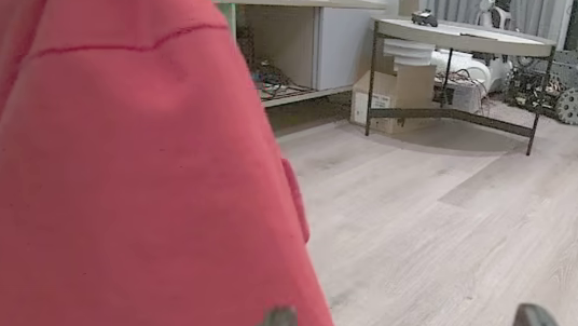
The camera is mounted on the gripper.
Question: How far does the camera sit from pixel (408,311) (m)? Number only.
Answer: 1.11

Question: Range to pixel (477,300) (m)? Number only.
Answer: 1.15

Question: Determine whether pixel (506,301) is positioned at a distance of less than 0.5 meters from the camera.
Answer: No

